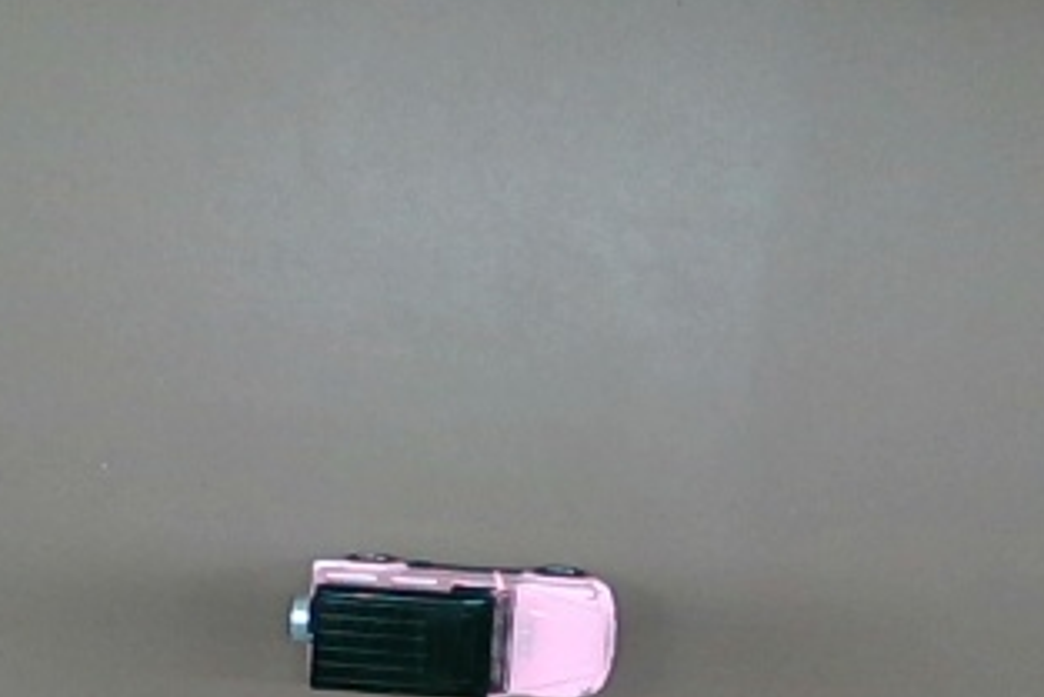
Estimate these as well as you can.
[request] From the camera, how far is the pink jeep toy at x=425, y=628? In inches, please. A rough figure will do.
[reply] 20 inches.
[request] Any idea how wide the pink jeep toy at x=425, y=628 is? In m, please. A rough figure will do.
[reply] 0.05 metres.
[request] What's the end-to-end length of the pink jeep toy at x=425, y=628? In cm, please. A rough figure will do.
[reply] 13 centimetres.
